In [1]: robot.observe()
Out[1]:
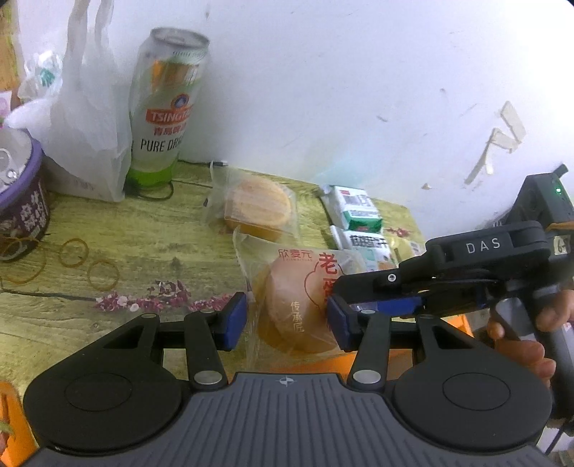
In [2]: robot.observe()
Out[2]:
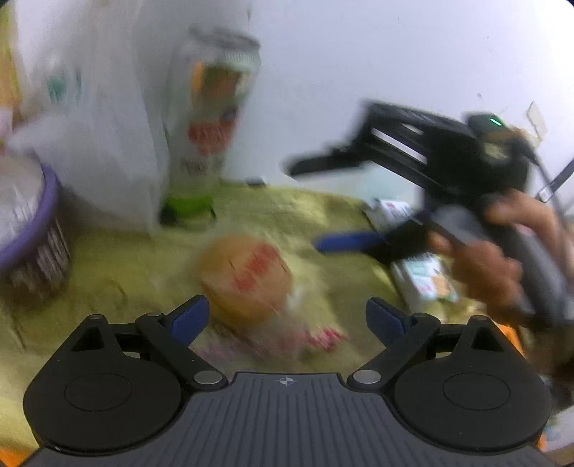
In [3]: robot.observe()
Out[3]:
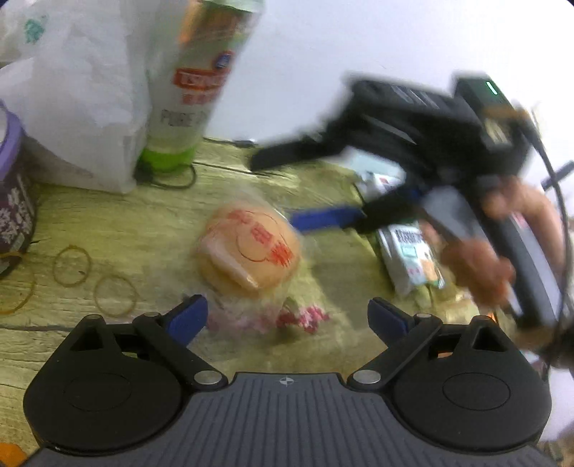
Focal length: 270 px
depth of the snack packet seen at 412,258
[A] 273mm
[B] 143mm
A
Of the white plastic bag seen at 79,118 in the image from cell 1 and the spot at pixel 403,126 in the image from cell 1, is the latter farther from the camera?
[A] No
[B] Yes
B
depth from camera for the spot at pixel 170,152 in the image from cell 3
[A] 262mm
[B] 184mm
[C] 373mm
B
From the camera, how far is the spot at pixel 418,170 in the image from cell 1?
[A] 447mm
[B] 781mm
A
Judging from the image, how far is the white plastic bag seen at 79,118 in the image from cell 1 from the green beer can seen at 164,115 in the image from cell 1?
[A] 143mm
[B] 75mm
B
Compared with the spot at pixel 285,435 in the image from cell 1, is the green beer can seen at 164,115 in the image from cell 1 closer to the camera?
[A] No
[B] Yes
A
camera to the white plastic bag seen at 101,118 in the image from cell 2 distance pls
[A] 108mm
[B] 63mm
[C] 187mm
A
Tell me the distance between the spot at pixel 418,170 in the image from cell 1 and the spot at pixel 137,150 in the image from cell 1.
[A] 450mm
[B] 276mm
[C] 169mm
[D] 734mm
A
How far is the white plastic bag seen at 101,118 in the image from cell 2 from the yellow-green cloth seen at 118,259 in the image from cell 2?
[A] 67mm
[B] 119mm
B
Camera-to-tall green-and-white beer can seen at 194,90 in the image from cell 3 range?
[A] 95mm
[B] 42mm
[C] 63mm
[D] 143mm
D
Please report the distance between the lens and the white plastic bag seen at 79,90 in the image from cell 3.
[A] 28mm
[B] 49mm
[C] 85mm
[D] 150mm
C
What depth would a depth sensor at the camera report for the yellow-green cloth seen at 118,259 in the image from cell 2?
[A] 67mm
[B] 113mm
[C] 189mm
C
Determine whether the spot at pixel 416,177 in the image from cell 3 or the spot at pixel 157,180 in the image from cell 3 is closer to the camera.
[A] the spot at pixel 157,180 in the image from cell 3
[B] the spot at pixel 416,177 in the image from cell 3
B
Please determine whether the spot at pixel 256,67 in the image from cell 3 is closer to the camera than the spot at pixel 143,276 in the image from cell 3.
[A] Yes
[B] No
B
